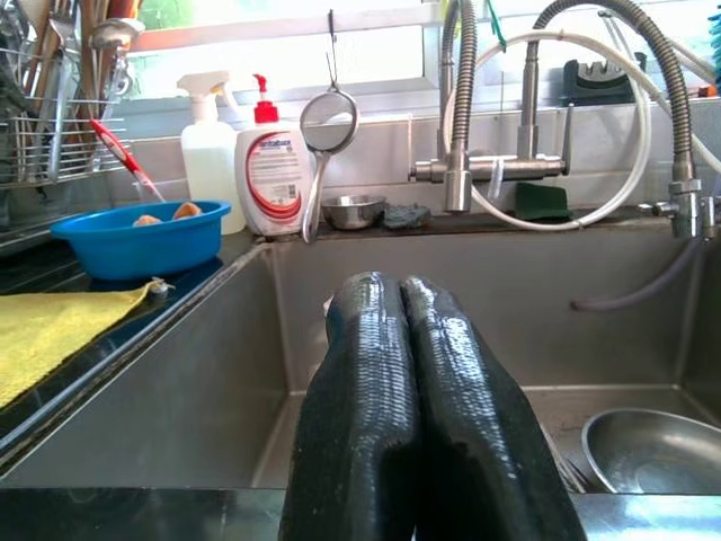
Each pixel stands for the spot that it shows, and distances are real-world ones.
Please determine how far apart pixel (256, 372) and pixel (184, 319) are.
Answer: Around 171 mm.
i need the depth for pixel (256, 372)
Answer: Depth: 501 mm.
How far into the scene is pixel (193, 444), counting from the camera?
Answer: Around 350 mm.
Which is closer to where the photo was taken from, pixel (25, 388) or pixel (105, 277)?
Answer: Looks like pixel (25, 388).
which one closer to camera, pixel (605, 415) or pixel (184, 319)?
Answer: Pixel (184, 319) sits closer.
depth from camera for pixel (651, 396)
Answer: I'd estimate 569 mm.
